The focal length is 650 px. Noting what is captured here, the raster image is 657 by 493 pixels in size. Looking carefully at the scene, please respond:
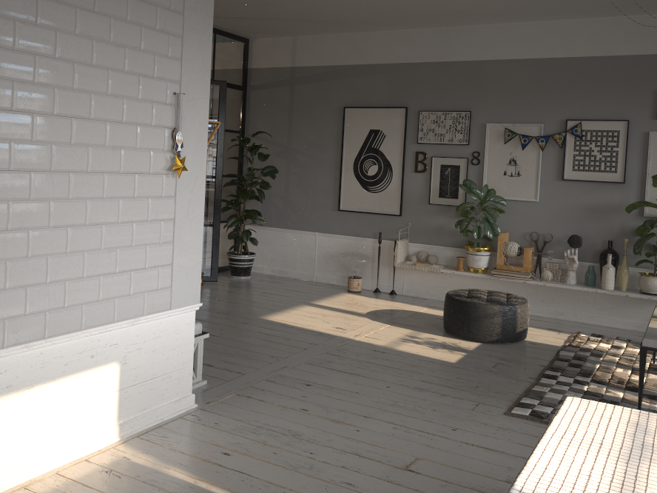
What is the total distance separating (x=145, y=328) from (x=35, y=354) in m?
0.64

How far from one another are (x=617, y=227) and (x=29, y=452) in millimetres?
5430

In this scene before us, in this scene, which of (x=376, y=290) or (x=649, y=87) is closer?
(x=649, y=87)

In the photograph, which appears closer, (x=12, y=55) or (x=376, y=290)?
(x=12, y=55)

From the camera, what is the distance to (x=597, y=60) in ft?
20.6

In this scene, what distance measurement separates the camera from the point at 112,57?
2968 millimetres

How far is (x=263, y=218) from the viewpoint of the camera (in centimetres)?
782

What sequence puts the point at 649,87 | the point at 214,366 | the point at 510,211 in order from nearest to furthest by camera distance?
the point at 214,366 → the point at 649,87 → the point at 510,211

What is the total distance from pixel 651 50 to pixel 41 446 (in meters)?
5.95

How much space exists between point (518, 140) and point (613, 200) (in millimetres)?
1101

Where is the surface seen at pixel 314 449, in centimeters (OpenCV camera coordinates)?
(-7, 100, 334)

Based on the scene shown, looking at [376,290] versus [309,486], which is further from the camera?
[376,290]

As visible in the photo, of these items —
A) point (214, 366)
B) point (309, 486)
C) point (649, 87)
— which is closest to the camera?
point (309, 486)

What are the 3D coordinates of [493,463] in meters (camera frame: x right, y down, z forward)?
(0.80, 1.05, 3.30)

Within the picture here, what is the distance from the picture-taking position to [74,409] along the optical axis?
10.1 feet

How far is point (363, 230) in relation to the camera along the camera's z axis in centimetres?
769

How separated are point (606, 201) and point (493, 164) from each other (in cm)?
116

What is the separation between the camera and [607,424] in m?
1.71

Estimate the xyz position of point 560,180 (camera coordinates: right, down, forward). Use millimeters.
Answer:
(2336, -660, 6549)

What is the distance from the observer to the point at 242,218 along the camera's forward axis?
7758mm

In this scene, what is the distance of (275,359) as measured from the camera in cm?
479

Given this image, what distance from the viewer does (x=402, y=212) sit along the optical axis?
743 centimetres

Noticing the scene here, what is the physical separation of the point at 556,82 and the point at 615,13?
0.82m
